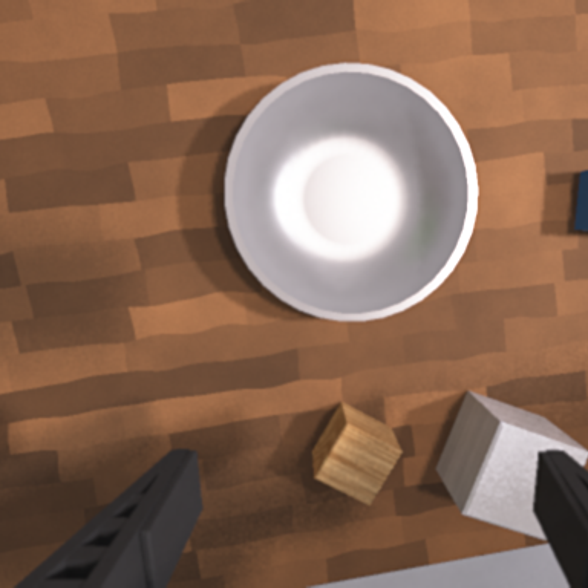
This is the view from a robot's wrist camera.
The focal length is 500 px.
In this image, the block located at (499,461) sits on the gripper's right.
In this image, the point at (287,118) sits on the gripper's left.
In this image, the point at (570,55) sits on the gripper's right.
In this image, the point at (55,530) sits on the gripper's left.
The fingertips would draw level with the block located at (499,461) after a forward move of 6 centimeters.
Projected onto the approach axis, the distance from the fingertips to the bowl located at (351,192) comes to 11 centimeters.
